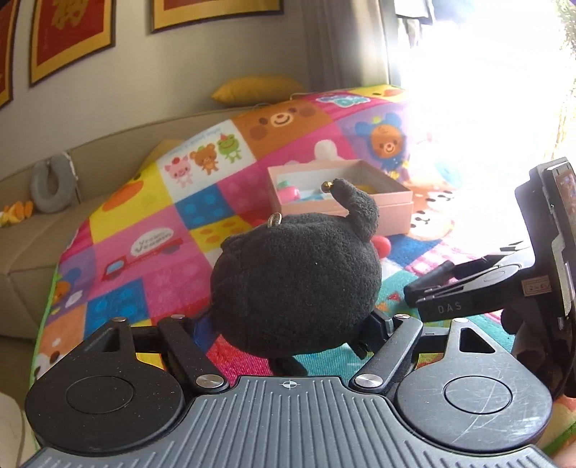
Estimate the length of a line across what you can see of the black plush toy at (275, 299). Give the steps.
Real size ≈ 7.7 cm
Edges: (219, 332), (372, 244)
Apparent size = √((372 - 219)² + (332 - 244)²) = 177 px
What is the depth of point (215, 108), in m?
1.208
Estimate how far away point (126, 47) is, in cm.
96.8
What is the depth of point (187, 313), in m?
0.273
